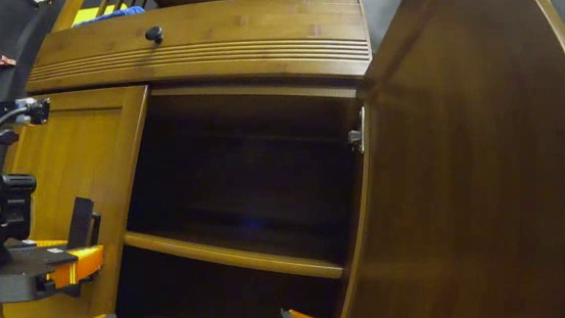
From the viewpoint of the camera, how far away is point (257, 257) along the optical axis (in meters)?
0.366

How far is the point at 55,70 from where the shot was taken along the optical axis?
429 mm

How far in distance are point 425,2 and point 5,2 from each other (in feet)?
4.685

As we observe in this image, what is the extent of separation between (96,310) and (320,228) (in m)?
0.441

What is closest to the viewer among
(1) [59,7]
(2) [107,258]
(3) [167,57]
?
(2) [107,258]

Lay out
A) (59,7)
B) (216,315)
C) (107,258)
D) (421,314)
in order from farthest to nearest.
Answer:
(59,7), (216,315), (107,258), (421,314)

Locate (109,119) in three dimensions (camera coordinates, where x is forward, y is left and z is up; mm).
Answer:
(396, 231, 64)

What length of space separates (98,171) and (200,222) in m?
0.310

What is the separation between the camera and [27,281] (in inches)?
7.07

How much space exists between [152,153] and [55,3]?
0.994 meters

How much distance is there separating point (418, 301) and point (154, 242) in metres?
0.322

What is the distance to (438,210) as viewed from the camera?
0.516 feet

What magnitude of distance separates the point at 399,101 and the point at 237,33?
0.853 feet

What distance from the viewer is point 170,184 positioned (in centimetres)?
67.9

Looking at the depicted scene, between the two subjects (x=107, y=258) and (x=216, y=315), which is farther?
(x=216, y=315)

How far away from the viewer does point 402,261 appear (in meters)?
0.194

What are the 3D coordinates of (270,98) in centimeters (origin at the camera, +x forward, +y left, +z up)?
(40.8, 1.3, 8.6)

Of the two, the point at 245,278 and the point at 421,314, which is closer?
the point at 421,314

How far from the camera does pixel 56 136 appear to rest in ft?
1.316

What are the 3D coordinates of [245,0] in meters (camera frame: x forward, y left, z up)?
(0.416, 0.038, 0.255)

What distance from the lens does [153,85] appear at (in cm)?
40.7

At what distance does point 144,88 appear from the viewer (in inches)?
15.69

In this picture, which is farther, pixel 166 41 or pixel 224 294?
pixel 224 294
